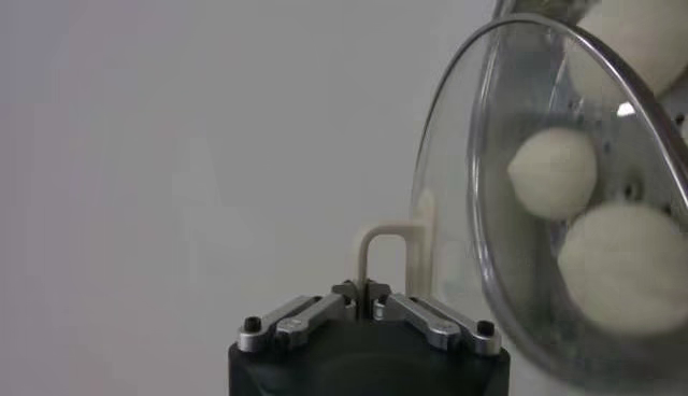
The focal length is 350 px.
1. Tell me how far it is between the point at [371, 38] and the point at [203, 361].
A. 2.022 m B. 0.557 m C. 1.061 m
B.
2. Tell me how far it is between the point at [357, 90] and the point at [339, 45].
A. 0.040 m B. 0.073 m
B.
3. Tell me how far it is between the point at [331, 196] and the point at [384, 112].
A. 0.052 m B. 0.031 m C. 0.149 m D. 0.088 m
C.
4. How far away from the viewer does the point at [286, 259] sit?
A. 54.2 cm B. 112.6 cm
A.
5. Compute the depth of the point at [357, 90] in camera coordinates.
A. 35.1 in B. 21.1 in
B.
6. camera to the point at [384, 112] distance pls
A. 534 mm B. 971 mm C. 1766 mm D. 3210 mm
A.
